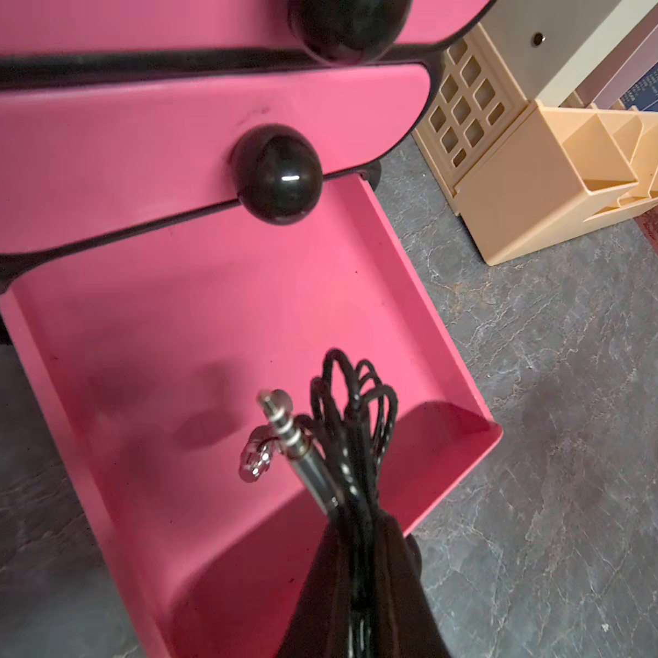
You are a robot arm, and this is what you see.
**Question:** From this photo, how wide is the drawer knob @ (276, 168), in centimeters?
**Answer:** 2.9 centimeters

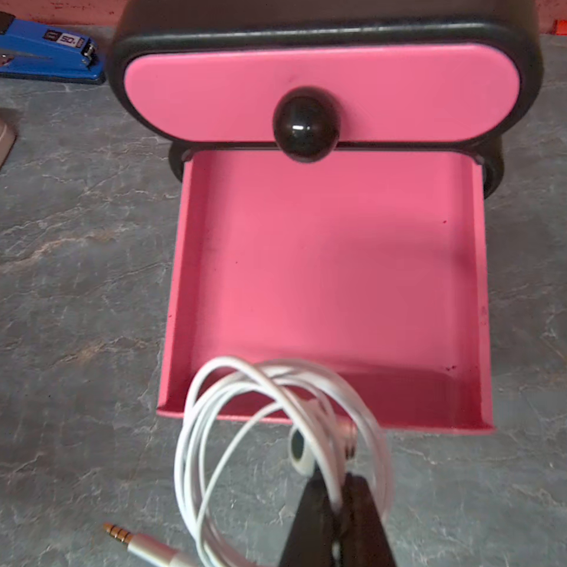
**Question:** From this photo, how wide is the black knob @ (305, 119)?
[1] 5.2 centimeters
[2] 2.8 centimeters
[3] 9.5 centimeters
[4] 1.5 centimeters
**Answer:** [2] 2.8 centimeters

